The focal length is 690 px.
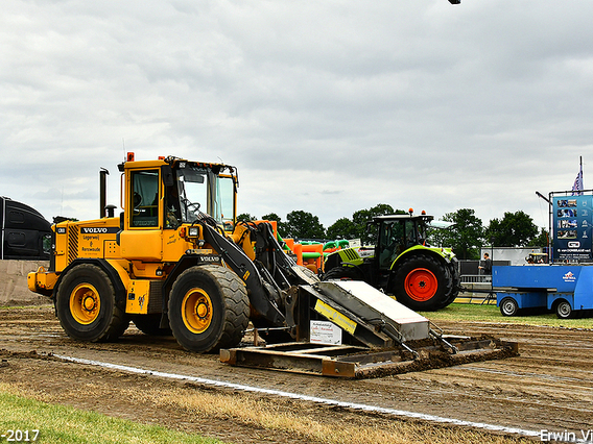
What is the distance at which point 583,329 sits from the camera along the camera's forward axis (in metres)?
13.3

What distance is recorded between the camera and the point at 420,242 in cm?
1958

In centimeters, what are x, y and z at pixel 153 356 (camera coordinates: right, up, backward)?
(-196, -186, -943)

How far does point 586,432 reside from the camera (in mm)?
5278

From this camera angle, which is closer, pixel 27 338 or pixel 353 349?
pixel 353 349

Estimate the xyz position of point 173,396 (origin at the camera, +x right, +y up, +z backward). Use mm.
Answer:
(-1168, -1665, -6513)

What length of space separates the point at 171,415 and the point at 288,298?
3748 mm

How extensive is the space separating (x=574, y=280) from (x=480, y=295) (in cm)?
875

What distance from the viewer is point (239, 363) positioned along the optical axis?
8408 mm

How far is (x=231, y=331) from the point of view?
9.11 metres

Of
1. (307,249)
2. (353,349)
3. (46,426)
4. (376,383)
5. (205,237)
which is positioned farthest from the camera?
(307,249)

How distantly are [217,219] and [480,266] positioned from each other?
17.9m

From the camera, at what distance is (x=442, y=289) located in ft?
60.3

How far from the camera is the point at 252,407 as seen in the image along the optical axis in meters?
6.08

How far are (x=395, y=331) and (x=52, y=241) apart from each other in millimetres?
7049

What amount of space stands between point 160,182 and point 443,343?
485 centimetres

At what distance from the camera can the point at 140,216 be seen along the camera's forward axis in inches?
425

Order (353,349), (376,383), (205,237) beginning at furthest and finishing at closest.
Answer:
(205,237)
(353,349)
(376,383)

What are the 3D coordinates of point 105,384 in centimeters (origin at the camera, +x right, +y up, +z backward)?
(-202, -172, -723)

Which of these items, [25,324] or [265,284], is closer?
[265,284]

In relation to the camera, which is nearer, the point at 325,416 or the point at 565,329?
the point at 325,416

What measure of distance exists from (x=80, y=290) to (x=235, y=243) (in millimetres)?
2840

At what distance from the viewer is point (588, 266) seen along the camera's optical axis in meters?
16.5
